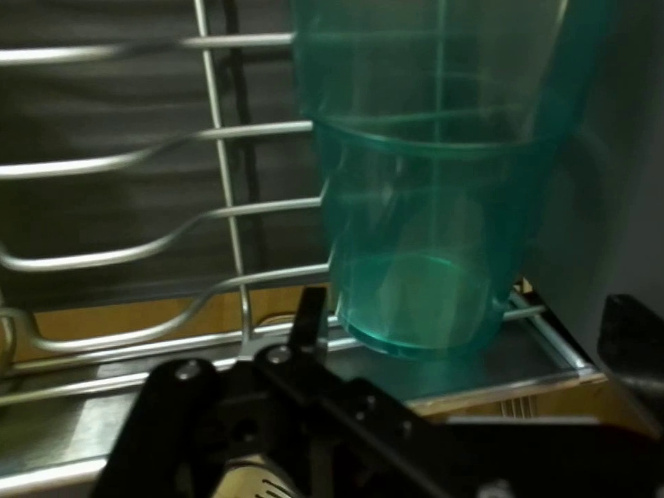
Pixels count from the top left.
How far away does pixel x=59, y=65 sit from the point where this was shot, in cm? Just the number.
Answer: 18.9
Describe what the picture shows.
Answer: A translucent teal cup stands at the end of a metal wire rack, with black gripper parts in the foreground.
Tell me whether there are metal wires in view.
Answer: Yes, there are.
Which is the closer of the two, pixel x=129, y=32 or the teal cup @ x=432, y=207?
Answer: teal cup @ x=432, y=207
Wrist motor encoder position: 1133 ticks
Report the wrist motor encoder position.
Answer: 1133 ticks
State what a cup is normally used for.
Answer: It is normally used for holding drinks.
